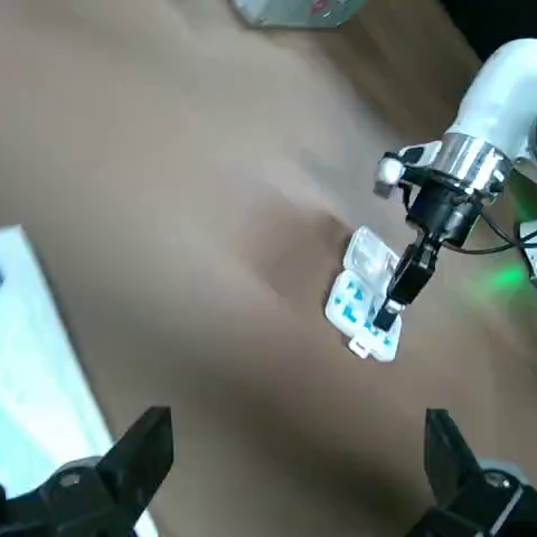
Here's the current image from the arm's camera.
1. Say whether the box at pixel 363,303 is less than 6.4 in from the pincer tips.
no
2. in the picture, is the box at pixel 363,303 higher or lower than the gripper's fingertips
higher
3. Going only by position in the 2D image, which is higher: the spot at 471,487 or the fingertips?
the fingertips
